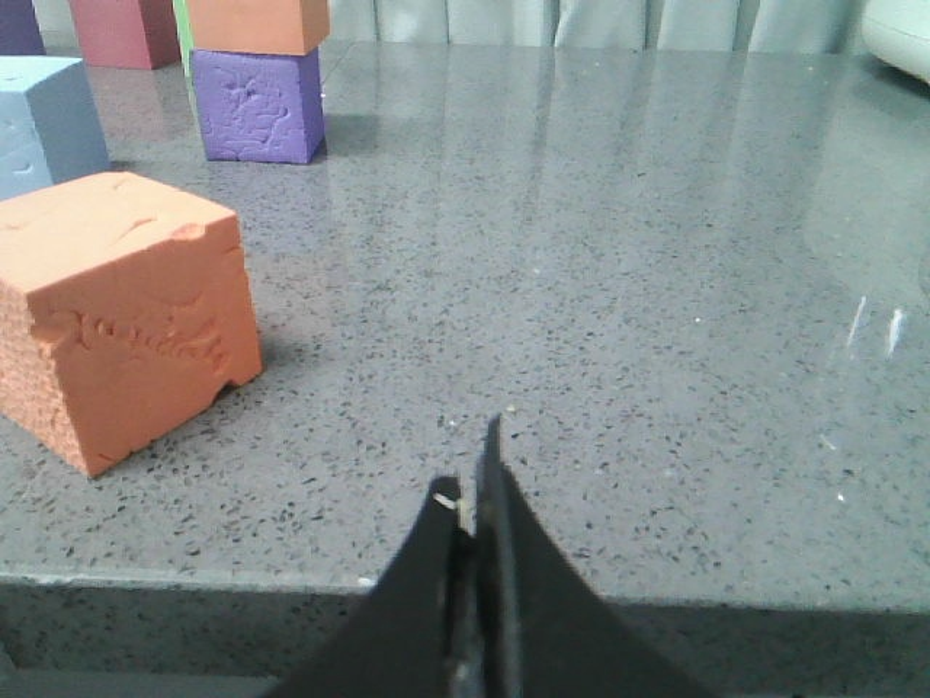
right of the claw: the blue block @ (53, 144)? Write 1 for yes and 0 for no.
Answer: 0
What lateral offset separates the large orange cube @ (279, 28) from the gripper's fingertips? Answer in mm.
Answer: 99 mm left
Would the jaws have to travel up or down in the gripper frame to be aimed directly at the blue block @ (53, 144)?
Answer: up
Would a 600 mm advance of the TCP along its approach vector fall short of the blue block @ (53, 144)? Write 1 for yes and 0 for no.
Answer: 0
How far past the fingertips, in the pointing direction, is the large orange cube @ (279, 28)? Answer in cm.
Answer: ~30.6 cm
